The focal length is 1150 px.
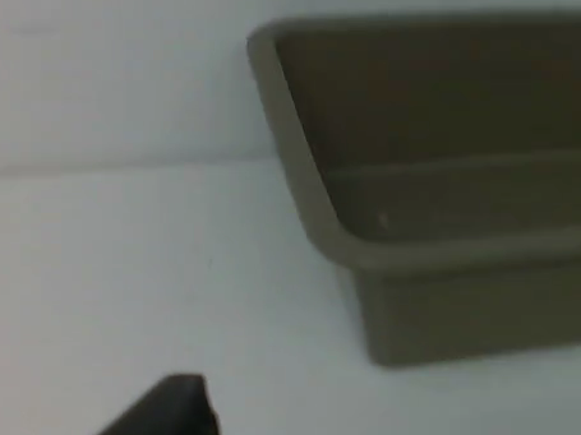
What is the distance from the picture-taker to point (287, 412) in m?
0.509

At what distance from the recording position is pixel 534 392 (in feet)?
1.709

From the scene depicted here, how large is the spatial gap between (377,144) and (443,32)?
0.078 metres

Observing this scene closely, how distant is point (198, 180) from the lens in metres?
0.655

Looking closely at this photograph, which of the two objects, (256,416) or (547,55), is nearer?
(256,416)

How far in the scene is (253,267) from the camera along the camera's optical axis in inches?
23.30

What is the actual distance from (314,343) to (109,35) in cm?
20.6

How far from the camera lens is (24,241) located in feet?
1.985

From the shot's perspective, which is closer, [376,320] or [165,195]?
[376,320]

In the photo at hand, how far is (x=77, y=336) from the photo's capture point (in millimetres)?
547

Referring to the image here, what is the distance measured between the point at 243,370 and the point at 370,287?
8.1 centimetres

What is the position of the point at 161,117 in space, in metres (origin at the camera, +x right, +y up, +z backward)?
(-0.071, 0.056, -0.666)

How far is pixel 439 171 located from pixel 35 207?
0.724ft

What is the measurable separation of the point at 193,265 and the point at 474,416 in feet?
0.542

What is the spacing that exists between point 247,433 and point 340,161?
0.210m

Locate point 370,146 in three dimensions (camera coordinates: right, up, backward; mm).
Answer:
(46, 41, -663)

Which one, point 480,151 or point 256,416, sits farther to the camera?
point 480,151

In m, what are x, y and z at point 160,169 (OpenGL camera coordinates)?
(-0.071, 0.027, -0.662)

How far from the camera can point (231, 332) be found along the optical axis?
1.809 feet

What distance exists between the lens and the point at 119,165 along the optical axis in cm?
67.6

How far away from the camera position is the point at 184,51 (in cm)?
64.2
